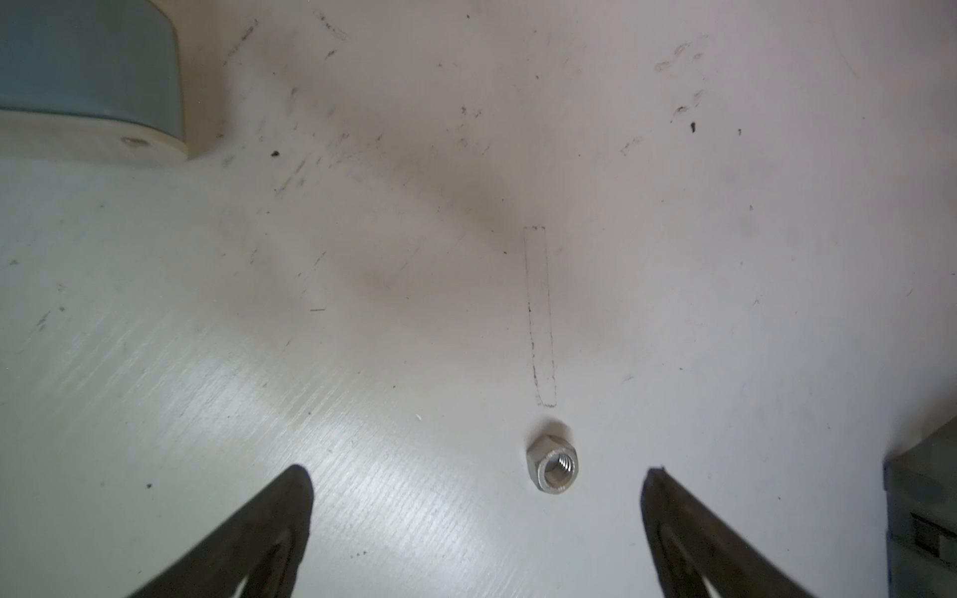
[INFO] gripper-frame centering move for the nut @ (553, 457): Right: 41 mm / down: 61 mm.
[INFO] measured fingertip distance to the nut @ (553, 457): 95 mm.
